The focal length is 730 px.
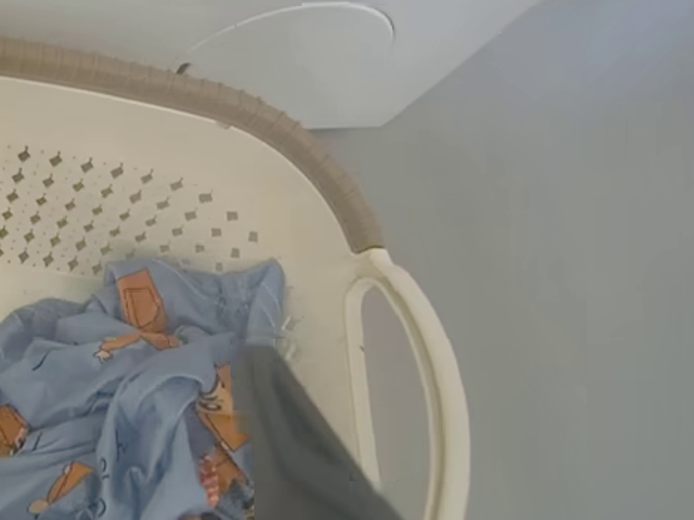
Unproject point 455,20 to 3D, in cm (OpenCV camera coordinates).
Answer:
(4.8, -11.1, 36.2)

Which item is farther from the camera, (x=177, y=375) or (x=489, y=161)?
(x=489, y=161)

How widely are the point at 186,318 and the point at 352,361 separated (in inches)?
2.66

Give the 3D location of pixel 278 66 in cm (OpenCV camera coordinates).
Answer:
(-3.1, -9.1, 34.5)

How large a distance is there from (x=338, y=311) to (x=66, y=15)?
5.70 inches

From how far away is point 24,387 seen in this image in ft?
0.88

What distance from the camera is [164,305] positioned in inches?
11.36

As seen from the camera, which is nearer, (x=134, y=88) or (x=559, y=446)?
(x=134, y=88)

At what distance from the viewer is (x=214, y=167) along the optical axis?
0.27 m

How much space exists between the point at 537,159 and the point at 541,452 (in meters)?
0.20

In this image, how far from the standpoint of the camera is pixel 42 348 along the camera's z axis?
0.28 metres

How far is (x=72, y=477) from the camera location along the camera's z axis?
24.7cm

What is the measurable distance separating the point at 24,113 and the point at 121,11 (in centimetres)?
5.4

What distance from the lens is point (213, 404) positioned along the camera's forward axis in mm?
259

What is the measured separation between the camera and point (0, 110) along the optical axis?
0.753 ft

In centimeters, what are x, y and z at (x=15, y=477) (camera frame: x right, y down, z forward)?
(-12.0, 8.3, 25.0)

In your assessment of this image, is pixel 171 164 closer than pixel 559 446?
Yes

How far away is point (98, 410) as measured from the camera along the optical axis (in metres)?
0.26

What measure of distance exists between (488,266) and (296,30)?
0.746 ft

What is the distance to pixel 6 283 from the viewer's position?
1.071 ft

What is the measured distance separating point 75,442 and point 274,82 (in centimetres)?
20.1
